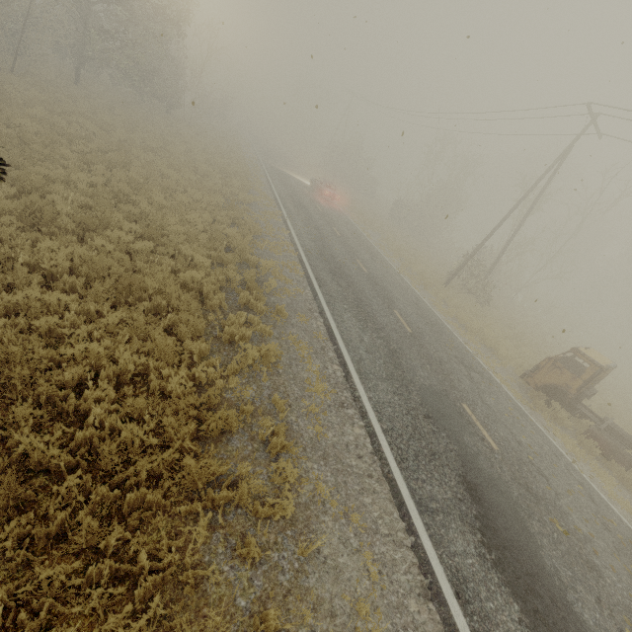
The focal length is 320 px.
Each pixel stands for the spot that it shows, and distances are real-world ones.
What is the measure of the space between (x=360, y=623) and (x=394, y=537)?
1.40 m

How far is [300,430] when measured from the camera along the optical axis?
20.6ft

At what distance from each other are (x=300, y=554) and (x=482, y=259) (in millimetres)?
23603

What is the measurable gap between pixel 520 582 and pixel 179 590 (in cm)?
550

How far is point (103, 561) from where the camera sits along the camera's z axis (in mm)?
3676

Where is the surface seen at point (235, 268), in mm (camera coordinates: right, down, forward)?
(-2583, -1537, 10141)

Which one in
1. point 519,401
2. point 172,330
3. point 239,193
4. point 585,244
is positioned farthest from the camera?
point 585,244

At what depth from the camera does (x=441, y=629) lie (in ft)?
14.5

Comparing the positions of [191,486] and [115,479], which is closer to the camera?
[115,479]

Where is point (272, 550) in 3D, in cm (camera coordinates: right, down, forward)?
(-60, 322, 434)

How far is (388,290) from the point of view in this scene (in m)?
15.2

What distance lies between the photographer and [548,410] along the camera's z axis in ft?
39.7

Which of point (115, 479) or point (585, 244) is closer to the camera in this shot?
point (115, 479)

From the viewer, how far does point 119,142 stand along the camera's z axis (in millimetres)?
15867

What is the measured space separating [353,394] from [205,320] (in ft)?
13.5

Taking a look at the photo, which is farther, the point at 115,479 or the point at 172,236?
the point at 172,236

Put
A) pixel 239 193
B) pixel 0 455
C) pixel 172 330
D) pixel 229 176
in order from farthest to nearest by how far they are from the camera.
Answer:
1. pixel 229 176
2. pixel 239 193
3. pixel 172 330
4. pixel 0 455

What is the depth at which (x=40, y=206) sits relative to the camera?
862 centimetres

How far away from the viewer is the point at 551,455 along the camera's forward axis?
30.6ft

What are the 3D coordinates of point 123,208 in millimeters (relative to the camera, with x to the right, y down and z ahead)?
(-6187, -3452, 10180)

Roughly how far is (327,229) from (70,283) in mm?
15315

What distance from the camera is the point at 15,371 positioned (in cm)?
470
